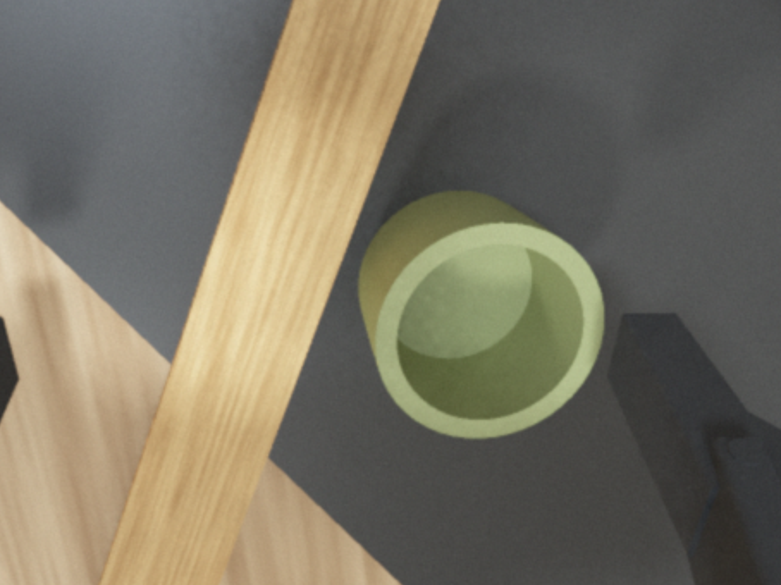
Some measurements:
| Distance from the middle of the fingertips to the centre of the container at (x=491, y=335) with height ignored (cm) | 3.6 cm |
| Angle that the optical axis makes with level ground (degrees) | 65 degrees |
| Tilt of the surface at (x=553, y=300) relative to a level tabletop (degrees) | 87 degrees |
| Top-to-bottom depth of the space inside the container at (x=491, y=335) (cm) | 2.5 cm |
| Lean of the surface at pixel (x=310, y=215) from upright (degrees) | 90 degrees |
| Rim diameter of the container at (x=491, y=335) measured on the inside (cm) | 3.8 cm |
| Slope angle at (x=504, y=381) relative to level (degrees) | 87 degrees |
